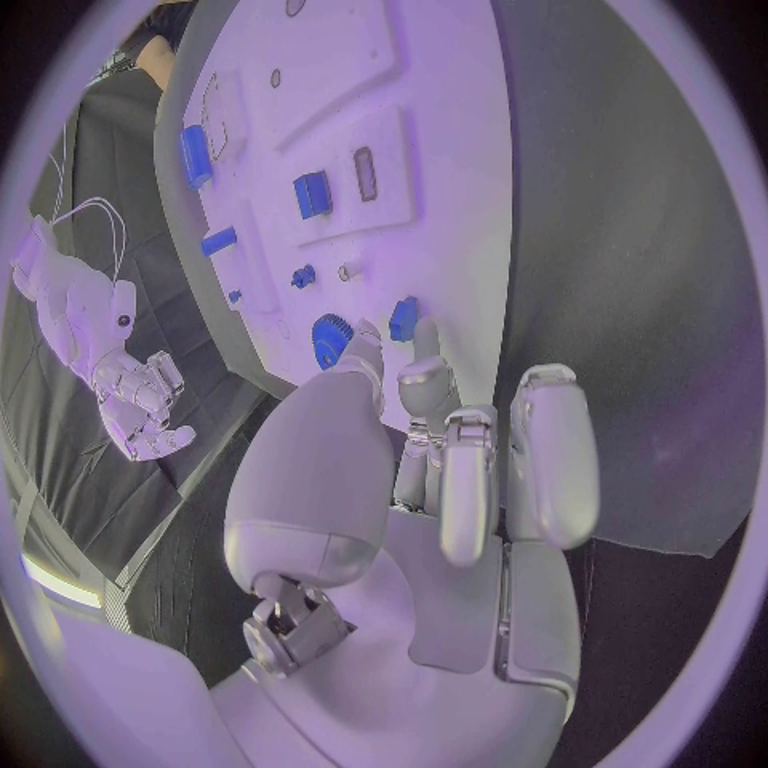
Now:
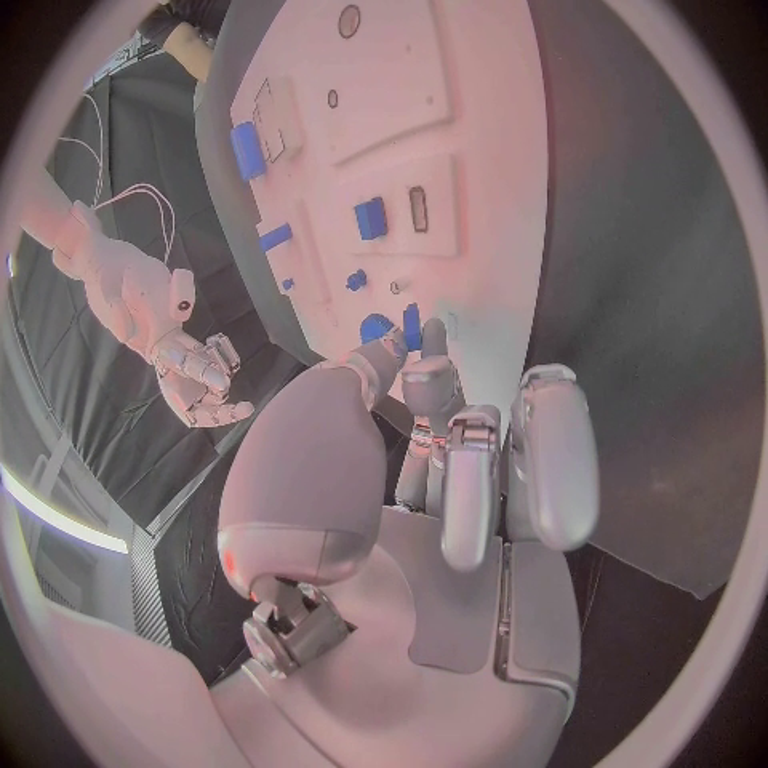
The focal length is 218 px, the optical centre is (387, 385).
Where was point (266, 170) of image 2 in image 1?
[213, 173]
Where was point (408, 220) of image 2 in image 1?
[355, 189]
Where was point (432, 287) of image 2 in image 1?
[386, 266]
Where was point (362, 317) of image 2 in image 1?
[313, 321]
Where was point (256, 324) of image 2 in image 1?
[215, 353]
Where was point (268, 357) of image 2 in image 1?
[229, 389]
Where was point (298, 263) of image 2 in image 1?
[244, 269]
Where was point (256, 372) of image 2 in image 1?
[217, 406]
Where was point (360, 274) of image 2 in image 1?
[308, 269]
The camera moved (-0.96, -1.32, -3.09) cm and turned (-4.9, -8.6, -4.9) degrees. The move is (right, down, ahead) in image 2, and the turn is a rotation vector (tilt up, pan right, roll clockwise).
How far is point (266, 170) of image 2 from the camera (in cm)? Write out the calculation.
Match in image 1: (213, 173)
Lens distortion: too large to triangulate
Depth: about 20.7 cm
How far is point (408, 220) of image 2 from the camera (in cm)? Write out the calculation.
Match in image 1: (355, 189)
Lens distortion: too large to triangulate
Depth: about 13.5 cm
